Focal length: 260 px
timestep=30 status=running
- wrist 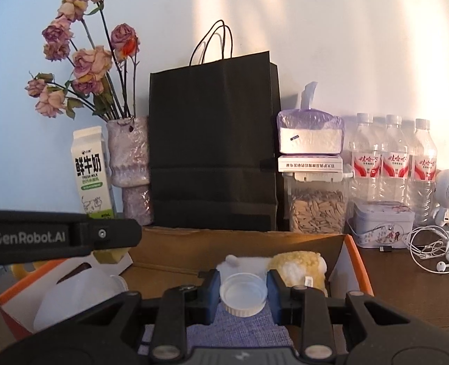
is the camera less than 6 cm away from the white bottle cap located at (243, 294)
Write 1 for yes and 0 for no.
0

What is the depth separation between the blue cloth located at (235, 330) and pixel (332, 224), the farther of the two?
Roughly 23.1 cm.

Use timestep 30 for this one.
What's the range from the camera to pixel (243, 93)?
Roughly 42.4 cm.

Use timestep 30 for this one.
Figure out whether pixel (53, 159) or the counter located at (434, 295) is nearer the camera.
The counter located at (434, 295).

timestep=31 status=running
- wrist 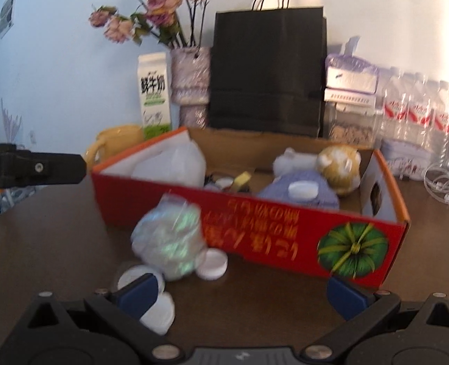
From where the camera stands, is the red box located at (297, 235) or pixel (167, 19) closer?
The red box located at (297, 235).

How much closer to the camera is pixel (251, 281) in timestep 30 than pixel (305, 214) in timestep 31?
6.7 cm.

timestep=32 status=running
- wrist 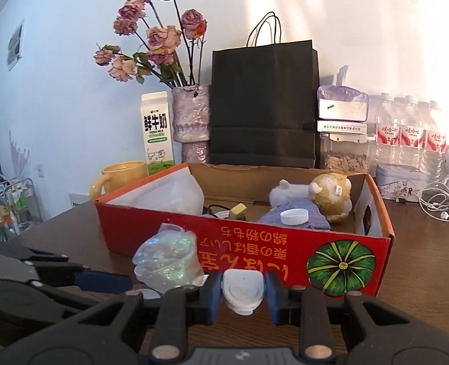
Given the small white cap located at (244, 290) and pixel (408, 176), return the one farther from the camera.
Pixel (408, 176).

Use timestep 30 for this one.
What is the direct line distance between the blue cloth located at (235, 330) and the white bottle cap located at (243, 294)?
Roughly 8.3 cm.

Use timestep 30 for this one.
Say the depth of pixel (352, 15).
Roughly 41.9 cm.

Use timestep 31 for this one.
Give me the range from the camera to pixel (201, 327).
Roughly 16.8 cm.

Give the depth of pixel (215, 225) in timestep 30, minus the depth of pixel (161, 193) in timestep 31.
24.9 cm.

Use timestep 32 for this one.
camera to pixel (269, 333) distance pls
Roughly 17.6 cm.

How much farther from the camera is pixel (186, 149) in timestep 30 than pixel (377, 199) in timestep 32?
22.8 cm.

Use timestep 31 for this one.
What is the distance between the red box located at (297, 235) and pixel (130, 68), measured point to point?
Roughly 84.0 cm.

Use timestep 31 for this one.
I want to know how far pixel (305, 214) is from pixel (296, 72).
Roughly 40.0 cm.

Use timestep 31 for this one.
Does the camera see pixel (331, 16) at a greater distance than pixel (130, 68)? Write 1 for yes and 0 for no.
0

